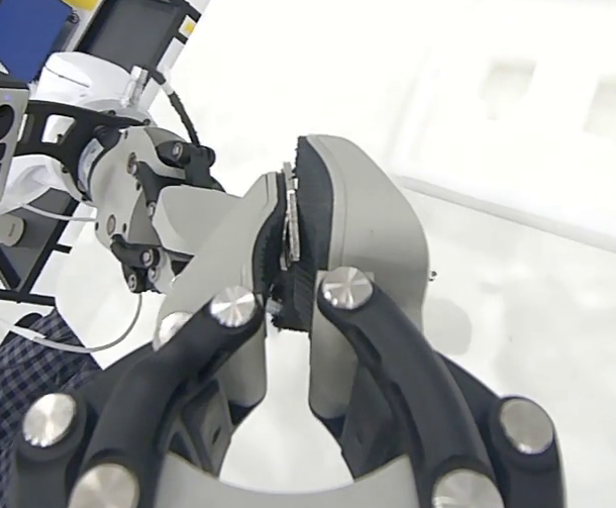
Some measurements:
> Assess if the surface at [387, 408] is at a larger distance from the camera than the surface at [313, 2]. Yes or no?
No.
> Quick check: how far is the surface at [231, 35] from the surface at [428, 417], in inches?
25.3
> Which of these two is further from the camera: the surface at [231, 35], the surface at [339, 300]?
surface at [231, 35]
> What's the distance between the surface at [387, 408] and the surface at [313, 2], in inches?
22.6
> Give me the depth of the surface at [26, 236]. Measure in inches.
44.9
